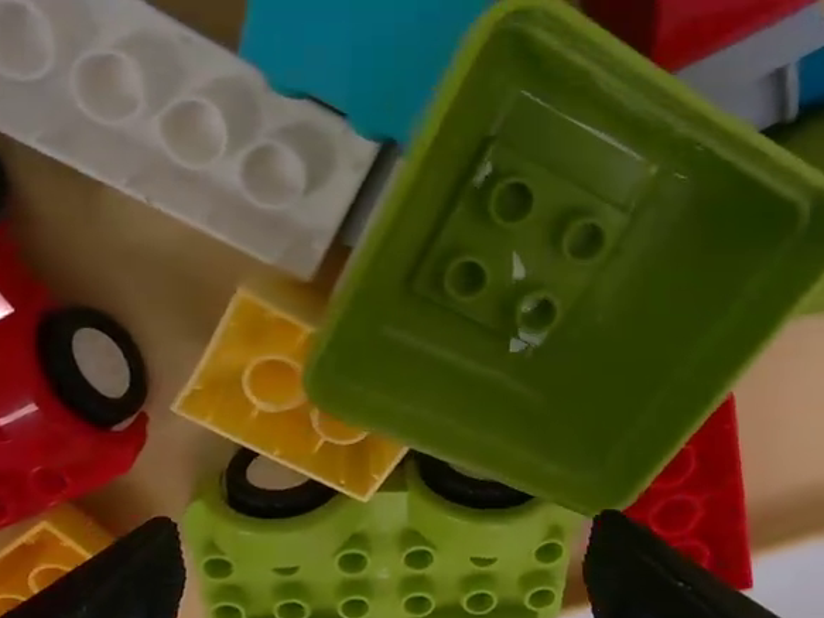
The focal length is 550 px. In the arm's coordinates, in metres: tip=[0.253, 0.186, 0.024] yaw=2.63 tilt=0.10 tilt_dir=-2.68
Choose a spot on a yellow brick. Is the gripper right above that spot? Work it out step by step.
Yellow brick: at (290, 398)
Going straight down, the gripper lands at: (378, 449)
Offset right in the picture ≈ -0.018 m
Offset up in the picture ≈ 0.014 m
Picture right, in the arm's axes = (cos(yaw), sin(yaw)) = (cos(2.63), sin(2.63)) = (-0.872, 0.490)
Picture up, in the arm's axes = (-sin(yaw), cos(yaw)) = (-0.490, -0.872)
Move = offset right × picture right + offset up × picture up = -0.018 × (-0.872, 0.490) + 0.014 × (-0.490, -0.872) = (0.009, -0.021) m
New position = tip + move = (0.253, 0.186) + (0.009, -0.021) = (0.262, 0.165) m
Length of the move = √(0.009² + (-0.021)²) = 0.023 m
Lined up (within 0.02 m)? 0.023 ≥ 0.02, so no
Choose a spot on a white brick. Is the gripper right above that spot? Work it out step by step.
White brick: at (153, 106)
Going straight down, the gripper lands at: (378, 449)
Offset right in the picture ≈ -0.041 m
Offset up in the picture ≈ 0.071 m
Picture right, in the arm's axes = (cos(yaw), sin(yaw)) = (cos(2.63), sin(2.63)) = (-0.872, 0.490)
Picture up, in the arm's axes = (-sin(yaw), cos(yaw)) = (-0.490, -0.872)
Move = offset right × picture right + offset up × picture up = -0.041 × (-0.872, 0.490) + 0.071 × (-0.490, -0.872) = (0.001, -0.082) m
New position = tip + move = (0.253, 0.186) + (0.001, -0.082) = (0.254, 0.104) m
Length of the move = √(0.001² + (-0.082)²) = 0.082 m
Lined up (within 0.02 m)? 0.082 ≥ 0.02, so no
